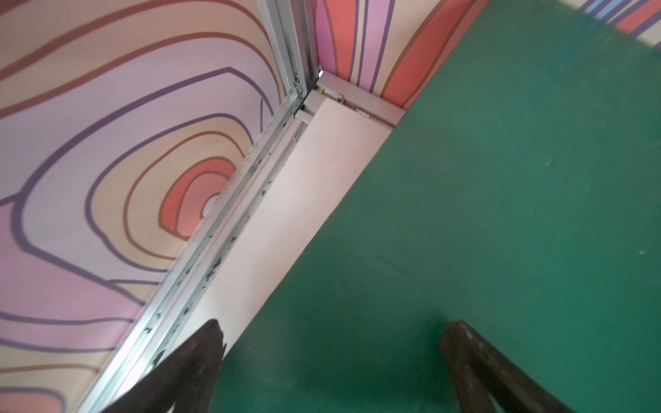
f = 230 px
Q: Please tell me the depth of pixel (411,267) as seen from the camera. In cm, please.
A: It's roughly 10.2 centimetres from the lens.
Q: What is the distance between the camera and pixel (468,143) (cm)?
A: 11.5 centimetres.
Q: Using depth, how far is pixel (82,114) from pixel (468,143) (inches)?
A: 8.5 inches
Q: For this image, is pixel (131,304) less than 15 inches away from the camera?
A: Yes
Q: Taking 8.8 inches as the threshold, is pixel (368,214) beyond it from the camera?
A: No
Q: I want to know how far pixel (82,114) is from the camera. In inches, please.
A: Approximately 5.3 inches.
